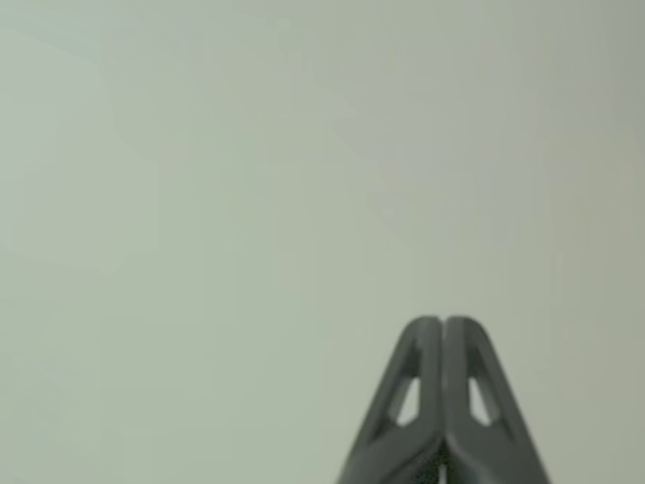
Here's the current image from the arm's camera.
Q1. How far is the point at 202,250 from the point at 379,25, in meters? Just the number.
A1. 0.282

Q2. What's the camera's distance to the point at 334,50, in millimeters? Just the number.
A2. 628

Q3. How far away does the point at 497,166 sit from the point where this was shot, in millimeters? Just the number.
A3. 648

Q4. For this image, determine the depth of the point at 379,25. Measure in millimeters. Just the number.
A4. 616

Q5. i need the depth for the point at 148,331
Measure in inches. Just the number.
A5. 29.8

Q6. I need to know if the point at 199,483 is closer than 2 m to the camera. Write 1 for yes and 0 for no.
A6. 1

